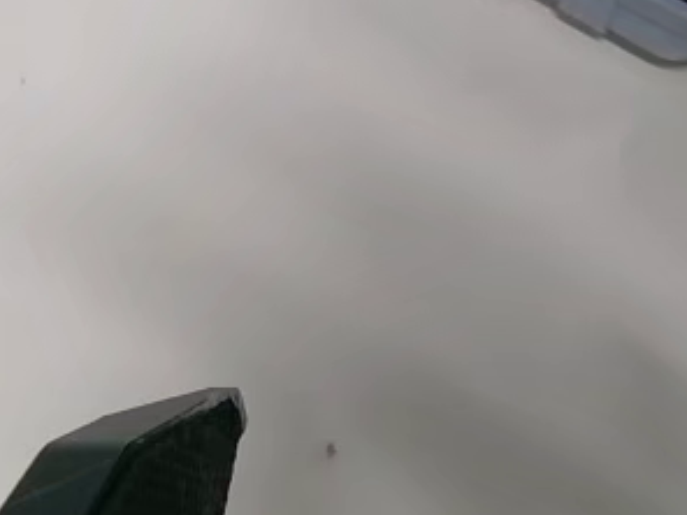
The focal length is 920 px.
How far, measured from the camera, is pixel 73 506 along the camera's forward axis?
0.228 feet

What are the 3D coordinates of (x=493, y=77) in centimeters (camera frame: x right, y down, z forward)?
(3.5, -4.2, 21.6)

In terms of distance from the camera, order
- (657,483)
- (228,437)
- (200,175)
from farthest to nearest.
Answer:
1. (200,175)
2. (657,483)
3. (228,437)

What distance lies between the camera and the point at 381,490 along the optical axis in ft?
0.55

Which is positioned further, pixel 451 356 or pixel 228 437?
pixel 451 356

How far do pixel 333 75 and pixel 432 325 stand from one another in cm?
6.6

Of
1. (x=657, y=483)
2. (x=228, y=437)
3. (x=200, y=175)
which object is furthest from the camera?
(x=200, y=175)

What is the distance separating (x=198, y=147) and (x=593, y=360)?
0.10 m

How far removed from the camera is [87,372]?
180mm

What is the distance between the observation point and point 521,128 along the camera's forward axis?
0.21 meters

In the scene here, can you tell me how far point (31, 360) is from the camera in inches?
7.12

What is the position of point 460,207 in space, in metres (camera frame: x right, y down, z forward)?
(0.026, -0.011, 0.199)

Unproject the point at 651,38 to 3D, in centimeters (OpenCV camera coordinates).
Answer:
(7.4, -5.3, 21.5)

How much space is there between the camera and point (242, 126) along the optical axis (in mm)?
208

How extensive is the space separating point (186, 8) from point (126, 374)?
0.09m

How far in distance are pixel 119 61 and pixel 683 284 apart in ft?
0.44

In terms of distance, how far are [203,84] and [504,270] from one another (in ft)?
0.26

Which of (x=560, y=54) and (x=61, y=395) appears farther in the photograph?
(x=560, y=54)

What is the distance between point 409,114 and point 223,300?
6.1 cm

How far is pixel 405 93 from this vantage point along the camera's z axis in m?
0.21

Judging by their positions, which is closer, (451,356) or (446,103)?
(451,356)

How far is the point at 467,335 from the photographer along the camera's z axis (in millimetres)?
184

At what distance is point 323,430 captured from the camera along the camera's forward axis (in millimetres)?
173
